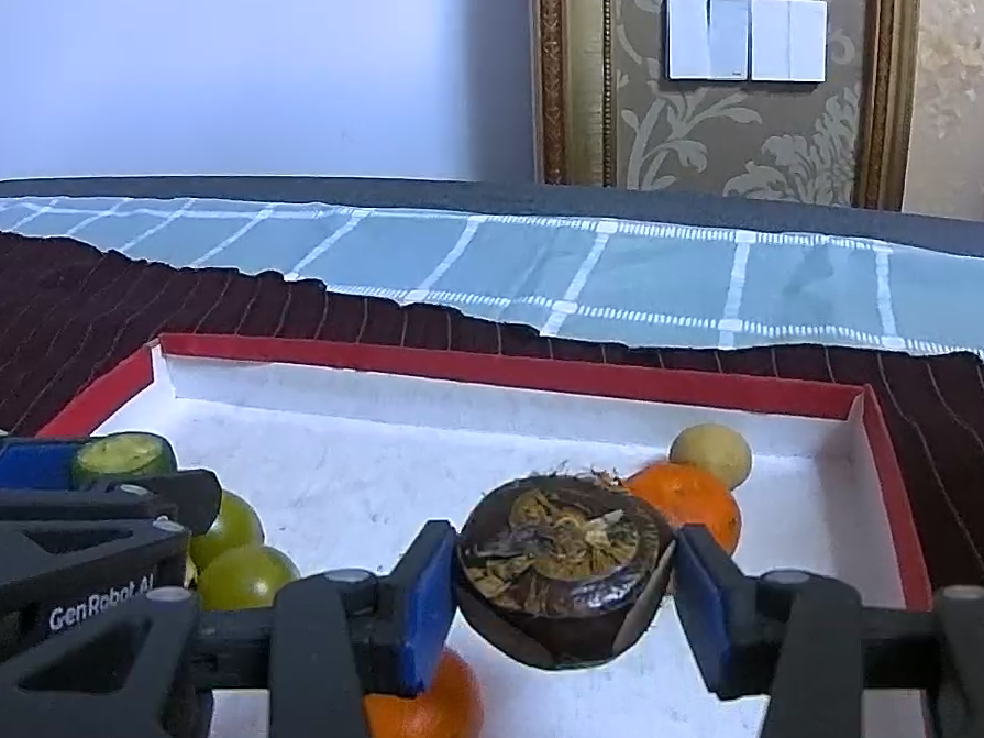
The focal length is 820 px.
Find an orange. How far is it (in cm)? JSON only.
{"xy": [686, 494], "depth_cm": 25.4}
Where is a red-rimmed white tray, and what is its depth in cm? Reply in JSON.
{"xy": [350, 443], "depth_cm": 33.4}
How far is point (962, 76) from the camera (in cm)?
88.0
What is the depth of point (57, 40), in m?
0.845
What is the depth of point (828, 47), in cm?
81.3
